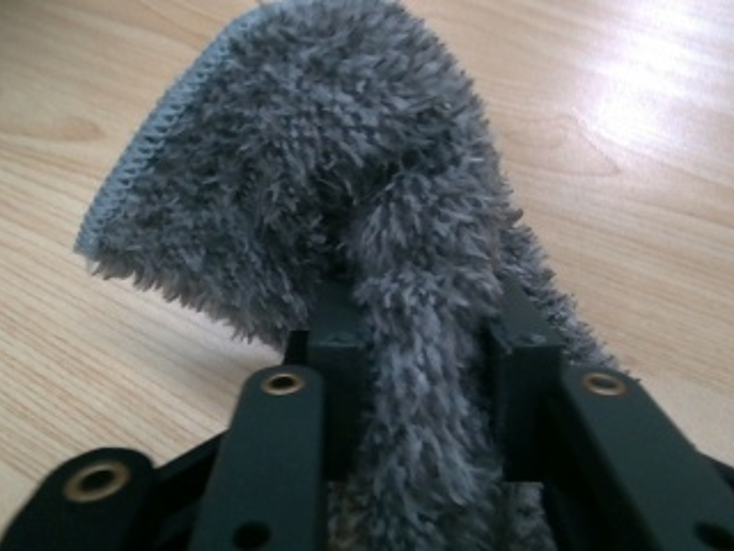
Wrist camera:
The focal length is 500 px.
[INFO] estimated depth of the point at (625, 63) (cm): 18.2
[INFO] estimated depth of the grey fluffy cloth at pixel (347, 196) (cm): 8.9
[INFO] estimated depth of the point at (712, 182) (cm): 15.6
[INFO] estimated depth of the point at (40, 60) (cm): 19.2
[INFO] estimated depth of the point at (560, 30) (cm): 19.1
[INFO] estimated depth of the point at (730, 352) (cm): 13.1
